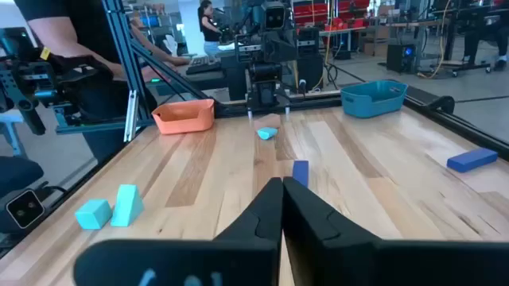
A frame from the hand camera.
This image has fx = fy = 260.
TCP to the light cyan block at (92, 214) along tool axis = 20 cm
Wrist-cam up/down from the gripper's centerline toward the light cyan block at (92, 214) = down
the light cyan block at (92, 214) lateral offset from jaws = left by 24 cm
